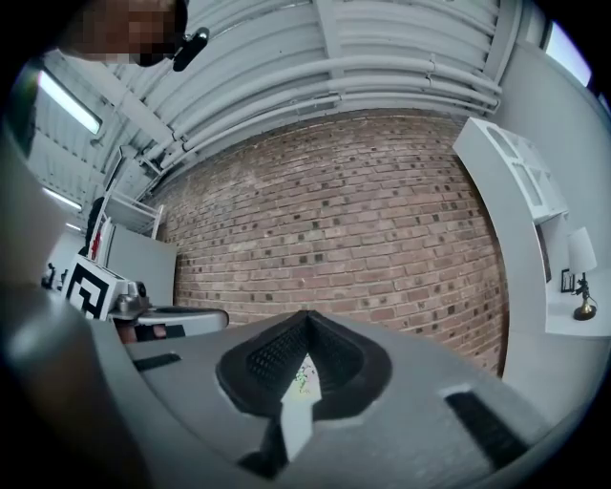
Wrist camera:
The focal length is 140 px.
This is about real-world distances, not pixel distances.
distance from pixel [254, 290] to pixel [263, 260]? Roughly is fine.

Straight line: 7 in.

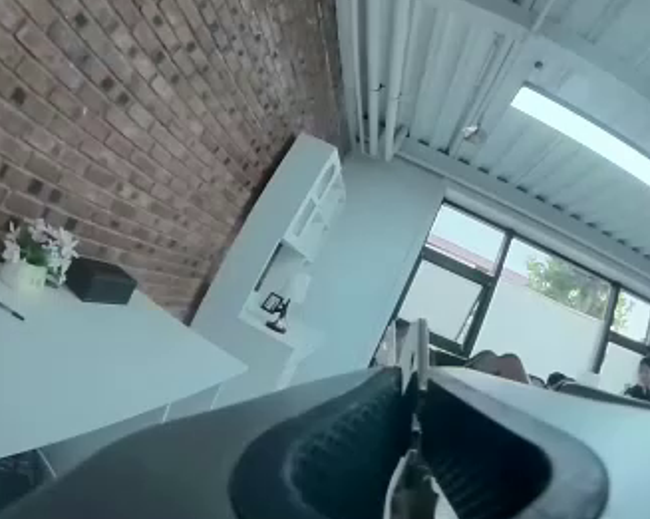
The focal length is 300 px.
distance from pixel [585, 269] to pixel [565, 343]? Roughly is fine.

Straight line: 39 in.

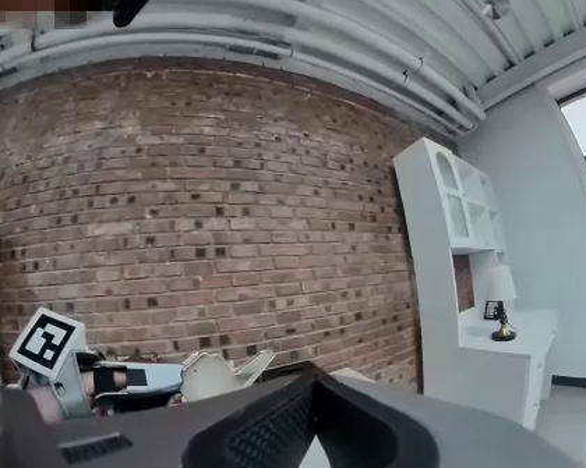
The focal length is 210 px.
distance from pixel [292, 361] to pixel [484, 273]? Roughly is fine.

Straight line: 59 in.

